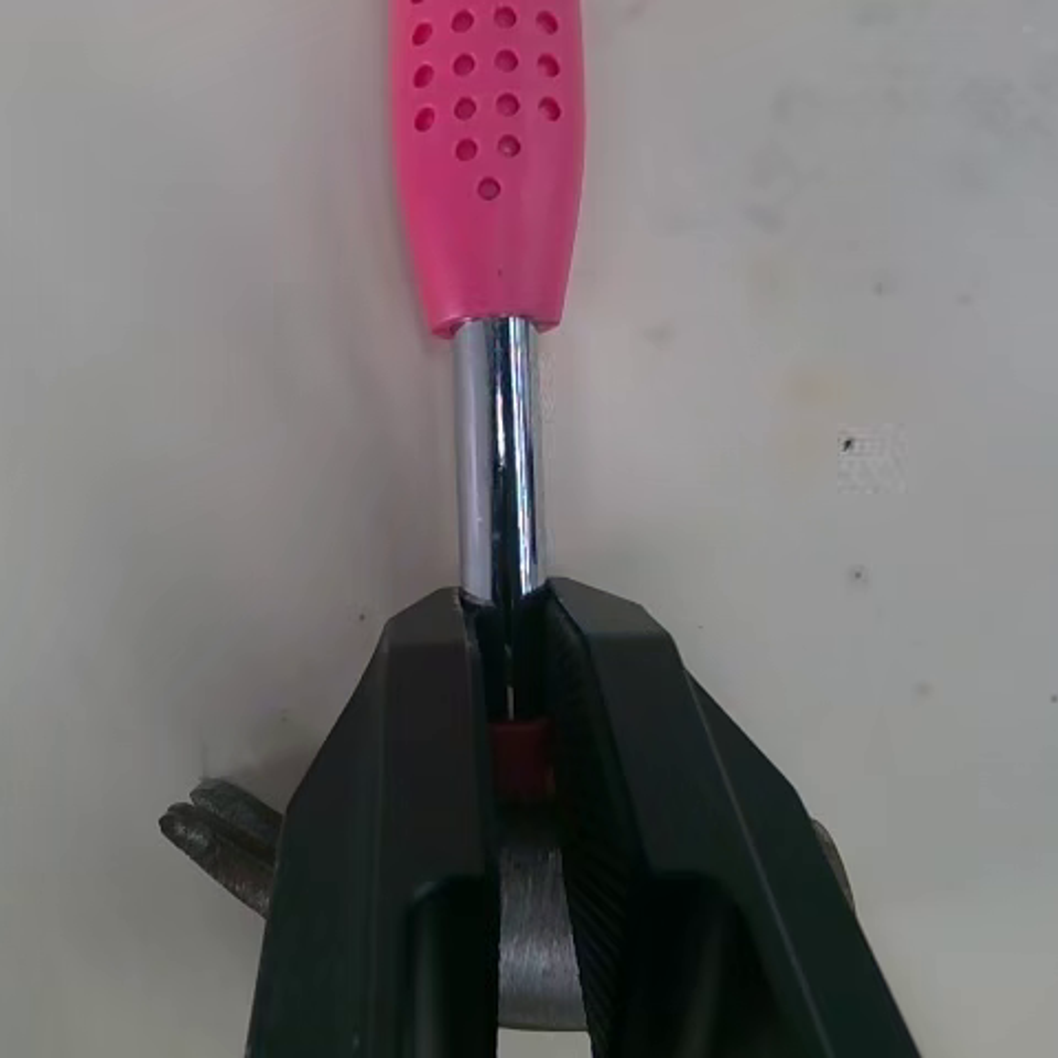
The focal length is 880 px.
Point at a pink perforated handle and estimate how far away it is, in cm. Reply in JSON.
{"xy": [490, 78], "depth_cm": 9.2}
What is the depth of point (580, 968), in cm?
7.6
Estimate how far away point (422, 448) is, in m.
0.102
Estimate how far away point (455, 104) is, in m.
0.092
